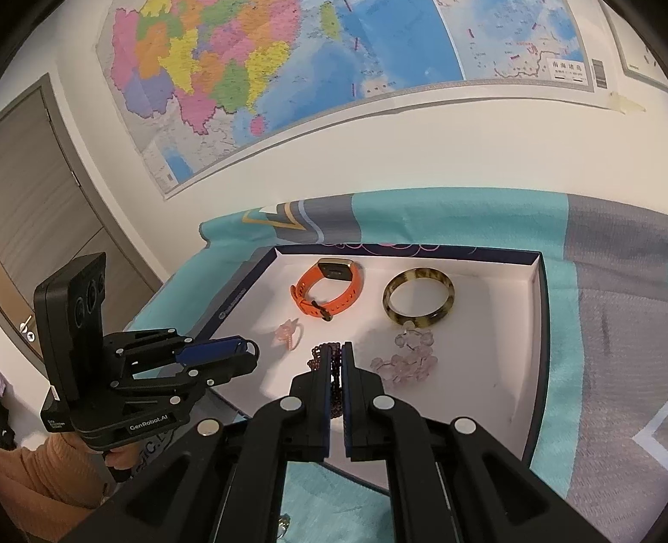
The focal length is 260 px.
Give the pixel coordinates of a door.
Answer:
(32, 184)

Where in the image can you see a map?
(289, 55)

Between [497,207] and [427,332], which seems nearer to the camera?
[427,332]

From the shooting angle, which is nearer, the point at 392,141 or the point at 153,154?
the point at 392,141

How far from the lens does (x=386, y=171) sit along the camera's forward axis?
29.1 centimetres

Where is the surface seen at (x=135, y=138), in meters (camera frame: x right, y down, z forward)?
(-0.554, -0.385, 0.510)

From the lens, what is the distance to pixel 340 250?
0.277m

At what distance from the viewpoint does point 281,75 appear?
0.255m

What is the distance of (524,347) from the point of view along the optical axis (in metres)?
0.143

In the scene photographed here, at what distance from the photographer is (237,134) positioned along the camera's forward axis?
0.358m

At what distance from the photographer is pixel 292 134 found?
0.315 metres

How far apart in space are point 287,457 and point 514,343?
6.56 inches

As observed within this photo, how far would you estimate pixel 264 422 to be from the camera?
6.4 cm

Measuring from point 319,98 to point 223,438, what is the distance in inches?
12.72

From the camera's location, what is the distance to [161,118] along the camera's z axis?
40.5cm

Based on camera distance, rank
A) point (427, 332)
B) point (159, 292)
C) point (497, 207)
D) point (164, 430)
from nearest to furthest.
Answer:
point (164, 430), point (427, 332), point (497, 207), point (159, 292)

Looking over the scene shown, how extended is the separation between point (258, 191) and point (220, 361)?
339mm

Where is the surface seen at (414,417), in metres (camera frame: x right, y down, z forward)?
(0.024, 0.043, 0.067)

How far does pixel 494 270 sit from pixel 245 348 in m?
0.213
